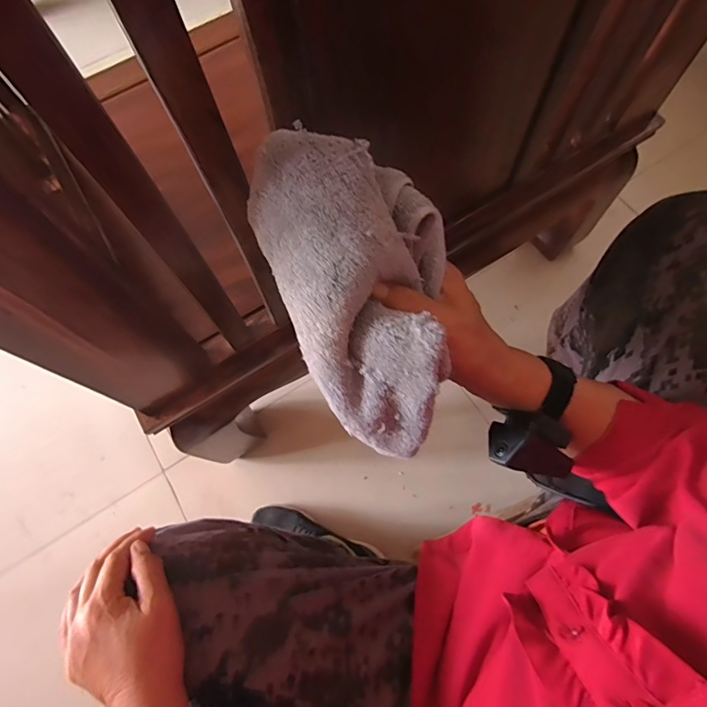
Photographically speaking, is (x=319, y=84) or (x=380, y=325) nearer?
(x=380, y=325)

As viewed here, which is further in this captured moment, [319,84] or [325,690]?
[325,690]

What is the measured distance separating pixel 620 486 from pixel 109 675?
41.9 cm

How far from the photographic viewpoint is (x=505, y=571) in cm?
38.0

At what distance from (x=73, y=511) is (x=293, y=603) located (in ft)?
2.375

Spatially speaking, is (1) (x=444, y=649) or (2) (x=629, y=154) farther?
(2) (x=629, y=154)

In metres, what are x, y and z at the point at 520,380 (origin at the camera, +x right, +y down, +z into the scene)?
(0.121, 0.020, 0.318)

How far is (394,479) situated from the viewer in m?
0.873

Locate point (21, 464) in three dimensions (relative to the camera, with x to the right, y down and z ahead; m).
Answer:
(-0.712, 0.237, 0.937)

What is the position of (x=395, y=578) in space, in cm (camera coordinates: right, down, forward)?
(4.3, 23.1, 44.8)

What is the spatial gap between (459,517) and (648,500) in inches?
20.12

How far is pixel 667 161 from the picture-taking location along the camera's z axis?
4.243 ft

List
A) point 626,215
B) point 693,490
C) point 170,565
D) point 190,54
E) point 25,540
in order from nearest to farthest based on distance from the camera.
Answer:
point 190,54, point 693,490, point 170,565, point 25,540, point 626,215

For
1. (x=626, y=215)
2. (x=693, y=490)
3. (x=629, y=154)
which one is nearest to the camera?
(x=693, y=490)

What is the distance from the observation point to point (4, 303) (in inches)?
12.20

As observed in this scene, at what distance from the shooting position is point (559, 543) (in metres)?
0.379

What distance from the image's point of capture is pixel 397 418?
286mm

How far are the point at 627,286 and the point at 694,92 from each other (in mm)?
1162

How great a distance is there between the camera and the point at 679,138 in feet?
4.132

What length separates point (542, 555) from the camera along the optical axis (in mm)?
374

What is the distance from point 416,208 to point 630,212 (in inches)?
40.83

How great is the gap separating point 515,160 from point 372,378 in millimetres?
449

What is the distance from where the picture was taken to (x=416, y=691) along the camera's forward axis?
1.232 ft
